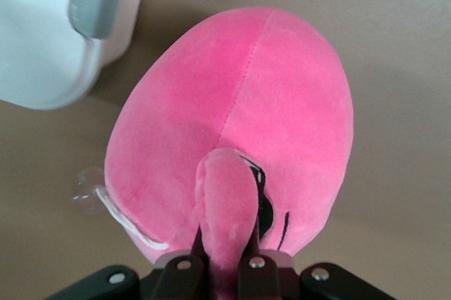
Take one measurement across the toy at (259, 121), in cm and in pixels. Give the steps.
Physical size ≈ 14.5 cm
Endpoints: (140, 249), (330, 47)
Size in pixels = √((330 - 140)² + (249 - 47)²) = 277 px
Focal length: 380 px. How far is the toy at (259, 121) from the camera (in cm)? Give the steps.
Depth = focal length · physical size / size in pixels = 380 · 14.5 / 277 = 19.9 cm
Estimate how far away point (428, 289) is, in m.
0.520
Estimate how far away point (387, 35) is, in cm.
44.6
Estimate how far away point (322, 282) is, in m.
0.105
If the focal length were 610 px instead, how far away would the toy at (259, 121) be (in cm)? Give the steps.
Depth = focal length · physical size / size in pixels = 610 · 14.5 / 277 = 31.9 cm
